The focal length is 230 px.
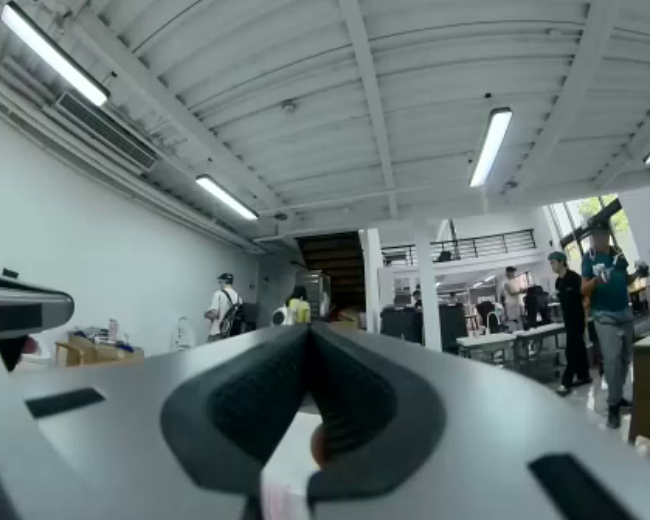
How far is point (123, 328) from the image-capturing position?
2531mm

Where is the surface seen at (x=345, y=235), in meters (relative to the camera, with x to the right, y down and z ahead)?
(0.402, -0.482, 4.610)

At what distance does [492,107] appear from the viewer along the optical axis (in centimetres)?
167.6

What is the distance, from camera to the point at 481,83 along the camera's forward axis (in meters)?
1.43

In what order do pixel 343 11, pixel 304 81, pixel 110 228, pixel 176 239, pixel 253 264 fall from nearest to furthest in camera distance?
pixel 343 11, pixel 304 81, pixel 110 228, pixel 176 239, pixel 253 264

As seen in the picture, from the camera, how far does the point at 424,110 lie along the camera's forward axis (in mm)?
1807

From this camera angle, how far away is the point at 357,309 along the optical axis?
4487mm

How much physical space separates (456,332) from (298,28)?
13.728ft

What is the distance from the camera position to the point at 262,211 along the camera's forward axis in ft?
11.40

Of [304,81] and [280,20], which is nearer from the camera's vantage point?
[280,20]

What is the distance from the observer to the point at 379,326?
4.10 meters

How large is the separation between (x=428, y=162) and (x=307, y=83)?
5.873 ft

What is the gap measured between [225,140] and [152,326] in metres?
2.83

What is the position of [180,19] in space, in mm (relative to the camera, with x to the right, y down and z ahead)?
(-986, -1577, 886)

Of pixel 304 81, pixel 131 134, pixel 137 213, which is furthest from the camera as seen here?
pixel 137 213

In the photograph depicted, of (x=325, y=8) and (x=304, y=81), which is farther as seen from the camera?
(x=304, y=81)

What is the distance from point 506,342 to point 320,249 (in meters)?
3.56

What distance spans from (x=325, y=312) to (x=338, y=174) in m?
2.38

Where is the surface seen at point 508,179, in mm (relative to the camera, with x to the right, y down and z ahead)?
(2775, -1077, 2882)

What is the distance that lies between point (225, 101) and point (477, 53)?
216.7cm

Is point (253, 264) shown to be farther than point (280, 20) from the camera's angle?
Yes

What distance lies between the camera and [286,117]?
190.8cm

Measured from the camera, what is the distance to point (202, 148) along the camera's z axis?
2.03 m
